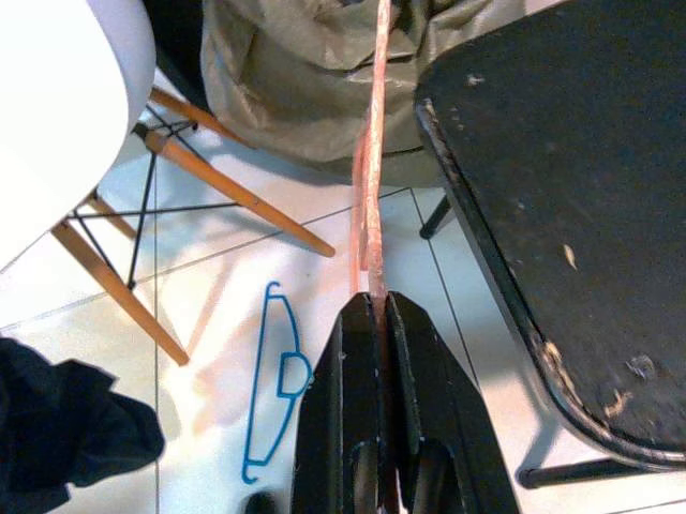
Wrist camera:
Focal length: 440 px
which of the surface at (501, 80) and the surface at (665, 297) does the camera see from farther away

Of the surface at (501, 80) and the surface at (665, 297), the one farther from the camera is the surface at (501, 80).

Give me the range from the camera to the surface at (261, 107). Answer in m. A rough figure will do.

From where the picture was taken, the surface at (261, 107) is about 0.66 metres away.

Which has the larger depth value, the surface at (302, 421) or the surface at (318, 89)?

From the camera's viewpoint, the farther of the surface at (302, 421) and the surface at (318, 89) is the surface at (318, 89).

What depth would a depth sensor at the camera report for the surface at (488, 191) in m? A rough figure will do.

In camera coordinates, the surface at (488, 191) has a depth of 0.32 metres.

What's the distance to the surface at (348, 316) from the camera position in m? A rough figure will do.

The depth of the surface at (348, 316) is 0.09 metres.

